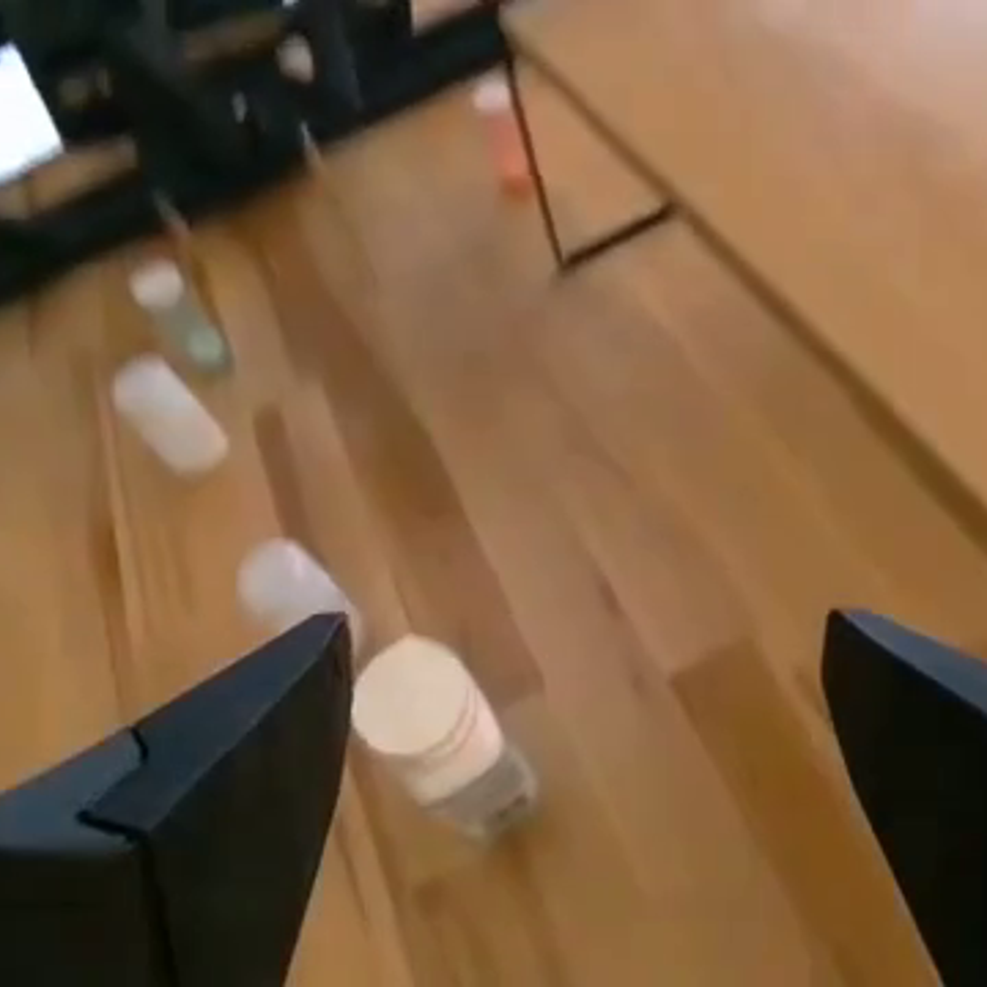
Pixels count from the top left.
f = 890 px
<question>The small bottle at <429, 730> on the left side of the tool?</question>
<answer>Yes.</answer>
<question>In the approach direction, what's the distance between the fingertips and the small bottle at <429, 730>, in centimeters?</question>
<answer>About 13.8cm.</answer>
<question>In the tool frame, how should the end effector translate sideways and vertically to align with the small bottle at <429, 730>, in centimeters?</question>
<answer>Left 3.8cm, down 11.1cm.</answer>
